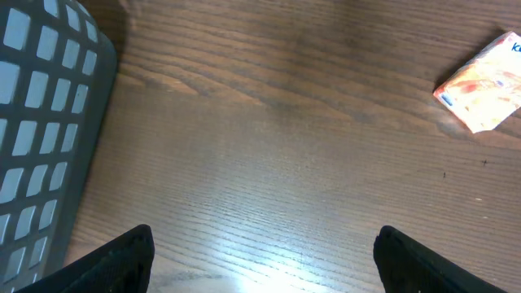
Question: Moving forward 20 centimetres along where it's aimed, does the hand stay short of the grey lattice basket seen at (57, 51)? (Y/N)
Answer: N

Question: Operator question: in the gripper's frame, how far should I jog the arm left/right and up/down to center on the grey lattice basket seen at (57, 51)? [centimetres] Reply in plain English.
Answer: The sideways and vertical offset from the gripper's axis to the grey lattice basket seen at (57, 51) is 15.6 centimetres left and 5.0 centimetres up.

